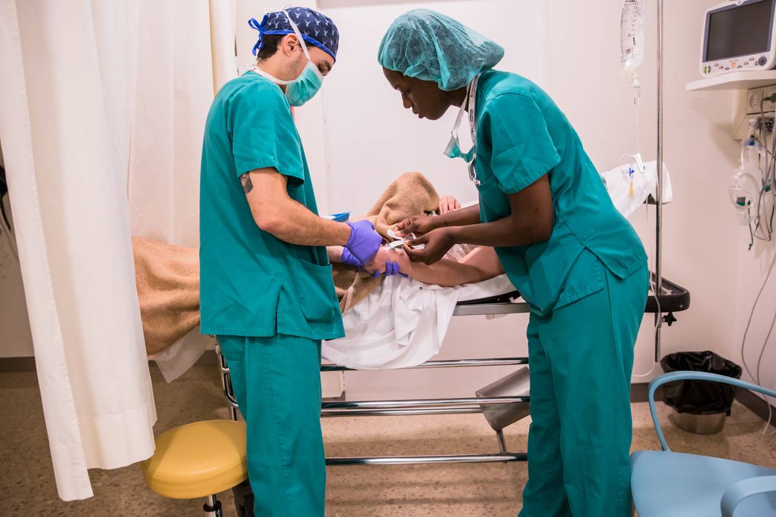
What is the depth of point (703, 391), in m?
2.285
